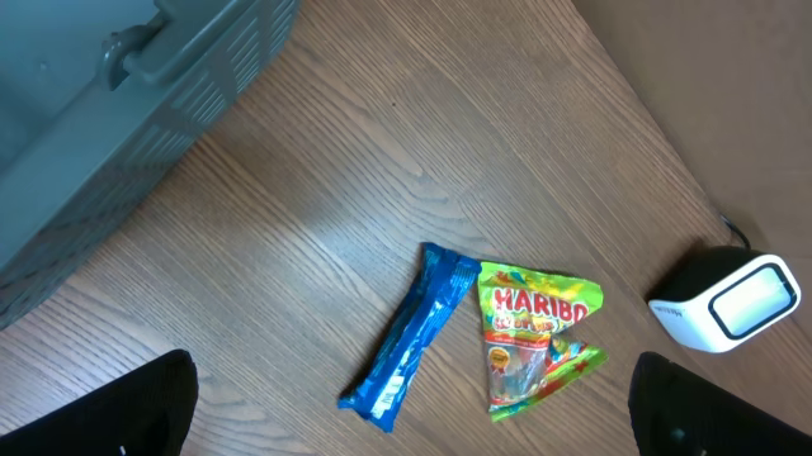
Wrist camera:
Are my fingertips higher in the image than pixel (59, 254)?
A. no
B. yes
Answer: A
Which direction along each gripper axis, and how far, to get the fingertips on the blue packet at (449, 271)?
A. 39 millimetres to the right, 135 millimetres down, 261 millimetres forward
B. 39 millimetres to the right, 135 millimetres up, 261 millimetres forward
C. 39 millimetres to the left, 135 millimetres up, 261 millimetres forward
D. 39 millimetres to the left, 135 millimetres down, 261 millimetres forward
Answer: A
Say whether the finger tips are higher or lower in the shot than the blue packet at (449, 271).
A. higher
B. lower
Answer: B
